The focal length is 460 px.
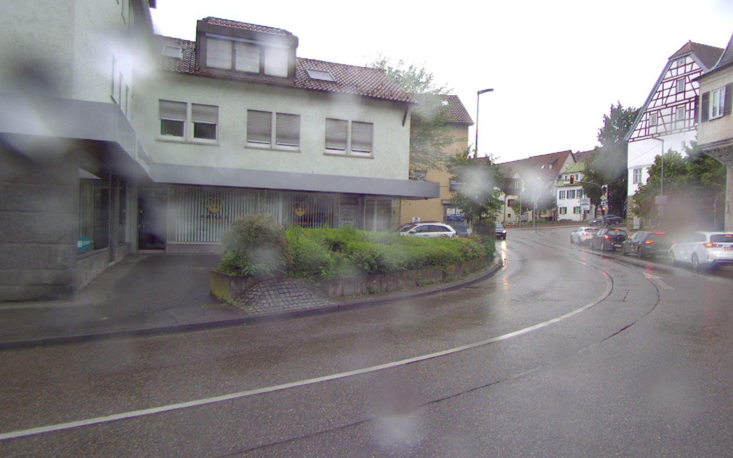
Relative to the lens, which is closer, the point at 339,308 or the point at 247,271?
the point at 247,271

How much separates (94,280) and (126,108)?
342 inches

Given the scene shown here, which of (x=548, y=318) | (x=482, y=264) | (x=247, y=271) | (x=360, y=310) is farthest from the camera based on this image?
(x=482, y=264)

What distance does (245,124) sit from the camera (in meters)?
18.7

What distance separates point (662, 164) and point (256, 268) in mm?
43729

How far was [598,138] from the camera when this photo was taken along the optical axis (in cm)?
7671

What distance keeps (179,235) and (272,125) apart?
18.4 ft

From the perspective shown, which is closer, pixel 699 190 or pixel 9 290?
pixel 9 290

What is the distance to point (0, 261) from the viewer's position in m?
8.29

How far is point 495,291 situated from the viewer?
11.6m

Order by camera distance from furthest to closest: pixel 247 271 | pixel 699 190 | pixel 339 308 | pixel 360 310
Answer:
pixel 699 190
pixel 360 310
pixel 339 308
pixel 247 271

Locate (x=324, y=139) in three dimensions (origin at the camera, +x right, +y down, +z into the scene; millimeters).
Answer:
(-1787, -3675, 19767)

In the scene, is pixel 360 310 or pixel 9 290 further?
pixel 360 310

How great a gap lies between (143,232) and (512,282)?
16238 millimetres

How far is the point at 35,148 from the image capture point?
843cm

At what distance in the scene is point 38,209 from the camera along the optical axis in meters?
8.49

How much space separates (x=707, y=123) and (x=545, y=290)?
1946cm

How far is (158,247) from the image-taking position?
17.8 m

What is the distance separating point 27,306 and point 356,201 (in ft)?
46.6

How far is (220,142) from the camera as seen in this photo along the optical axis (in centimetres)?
1820

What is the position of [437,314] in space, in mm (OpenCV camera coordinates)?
(2058, 2387, 13449)

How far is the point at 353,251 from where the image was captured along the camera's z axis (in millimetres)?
11014

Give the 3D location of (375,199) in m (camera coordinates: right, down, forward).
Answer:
(0.45, -1.43, 23.43)
